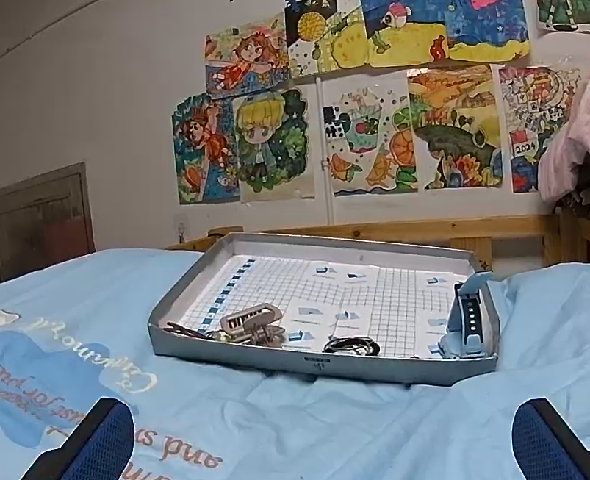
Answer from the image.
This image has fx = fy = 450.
camera depth of the surface at (444,120) (m): 1.23
the surface at (27,121) camera depth (m): 1.84
the surface at (1,111) z distance from camera (m): 1.92
range to the surface at (502,264) (m): 1.20
deeper of the surface at (393,142) and the surface at (547,428): surface at (393,142)
3D dist the surface at (393,142) to the surface at (547,428) (m): 1.28
lens-to-surface at (209,367) distance (m): 0.43
